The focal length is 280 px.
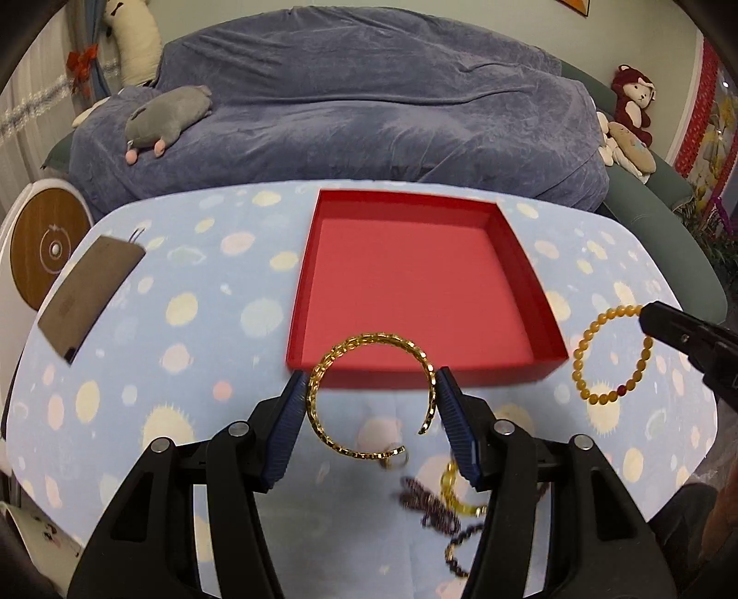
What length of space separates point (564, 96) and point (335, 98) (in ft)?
3.53

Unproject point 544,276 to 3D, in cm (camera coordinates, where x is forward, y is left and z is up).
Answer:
(33.9, -24.2, 3.1)

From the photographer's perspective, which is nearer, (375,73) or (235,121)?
(235,121)

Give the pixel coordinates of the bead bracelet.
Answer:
(577, 364)

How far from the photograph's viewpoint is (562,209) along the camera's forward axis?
18.57 inches

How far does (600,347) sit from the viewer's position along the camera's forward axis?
0.27m

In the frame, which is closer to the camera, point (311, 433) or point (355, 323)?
point (311, 433)

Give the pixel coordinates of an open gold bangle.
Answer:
(369, 340)

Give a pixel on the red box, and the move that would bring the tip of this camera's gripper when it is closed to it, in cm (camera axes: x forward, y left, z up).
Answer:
[531,277], offset (14.5, -17.7, 5.9)

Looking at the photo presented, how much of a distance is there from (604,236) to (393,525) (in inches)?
24.75

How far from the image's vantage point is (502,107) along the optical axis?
921 millimetres

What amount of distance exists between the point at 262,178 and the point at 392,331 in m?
0.74

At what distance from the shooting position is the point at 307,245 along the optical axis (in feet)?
0.88

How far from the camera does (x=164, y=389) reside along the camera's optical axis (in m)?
0.21

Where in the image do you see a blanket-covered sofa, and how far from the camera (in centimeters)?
[369,102], 92.0 centimeters

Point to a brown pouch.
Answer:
(88, 290)

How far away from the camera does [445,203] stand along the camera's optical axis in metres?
0.35

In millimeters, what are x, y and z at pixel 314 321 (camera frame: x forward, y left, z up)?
(273, 54, -22)

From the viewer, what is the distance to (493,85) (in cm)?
91.7

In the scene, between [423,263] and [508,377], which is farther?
[423,263]

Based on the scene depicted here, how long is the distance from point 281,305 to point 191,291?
12.0 centimetres

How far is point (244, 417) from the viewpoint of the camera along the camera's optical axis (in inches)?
8.31
